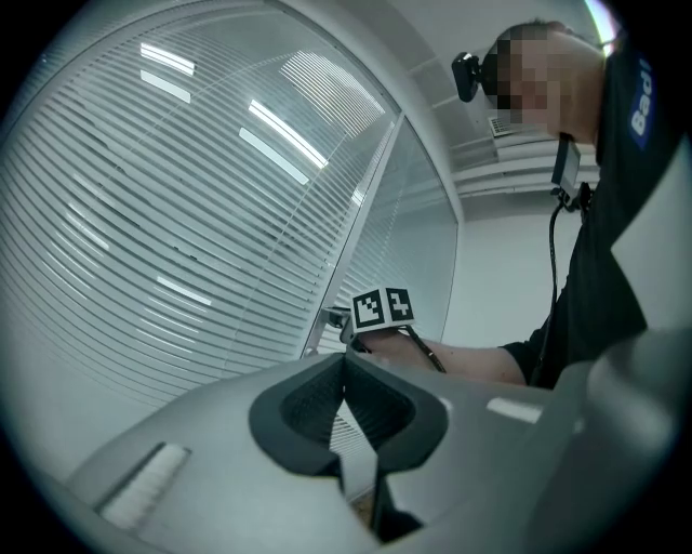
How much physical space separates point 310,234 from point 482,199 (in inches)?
71.61

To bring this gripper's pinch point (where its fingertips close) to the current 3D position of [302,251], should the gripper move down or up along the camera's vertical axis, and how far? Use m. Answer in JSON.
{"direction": "up", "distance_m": 0.112}

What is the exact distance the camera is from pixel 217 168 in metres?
0.242

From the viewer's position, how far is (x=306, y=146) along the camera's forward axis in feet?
1.192

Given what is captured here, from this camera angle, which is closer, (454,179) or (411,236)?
(411,236)

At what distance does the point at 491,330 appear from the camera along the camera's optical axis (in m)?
0.787

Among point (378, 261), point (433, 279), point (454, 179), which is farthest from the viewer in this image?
point (454, 179)

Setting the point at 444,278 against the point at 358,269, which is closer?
the point at 358,269

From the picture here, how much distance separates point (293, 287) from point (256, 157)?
1.019 ft

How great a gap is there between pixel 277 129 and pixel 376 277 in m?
0.514

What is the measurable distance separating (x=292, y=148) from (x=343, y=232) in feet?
0.850

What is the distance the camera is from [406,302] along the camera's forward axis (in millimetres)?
250

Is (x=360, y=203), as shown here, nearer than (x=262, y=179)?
No

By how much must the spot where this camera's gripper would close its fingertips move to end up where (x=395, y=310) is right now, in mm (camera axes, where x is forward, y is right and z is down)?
(120, 64, -4)

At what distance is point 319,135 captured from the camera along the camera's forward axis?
38.3cm

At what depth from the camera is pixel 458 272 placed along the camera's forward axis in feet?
3.559

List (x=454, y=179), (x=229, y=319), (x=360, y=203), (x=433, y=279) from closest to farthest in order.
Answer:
1. (x=229, y=319)
2. (x=360, y=203)
3. (x=433, y=279)
4. (x=454, y=179)

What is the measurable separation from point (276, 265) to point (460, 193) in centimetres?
161.8

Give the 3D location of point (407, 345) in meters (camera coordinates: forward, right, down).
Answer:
(0.225, 0.091, 0.105)

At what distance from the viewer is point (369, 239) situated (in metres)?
0.510

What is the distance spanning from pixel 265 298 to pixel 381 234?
1.358 ft

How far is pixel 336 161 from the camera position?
427 mm

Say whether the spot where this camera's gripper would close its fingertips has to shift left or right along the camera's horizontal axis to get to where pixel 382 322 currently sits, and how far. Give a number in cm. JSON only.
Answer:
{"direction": "right", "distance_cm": 4.3}

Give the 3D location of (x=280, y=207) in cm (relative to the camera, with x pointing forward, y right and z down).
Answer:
(33.9, -14.7, -15.5)

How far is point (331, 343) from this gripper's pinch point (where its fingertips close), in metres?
0.340

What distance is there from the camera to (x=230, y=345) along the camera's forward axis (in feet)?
0.908

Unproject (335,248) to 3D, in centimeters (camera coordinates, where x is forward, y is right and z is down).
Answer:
(43.7, -2.7, -7.5)
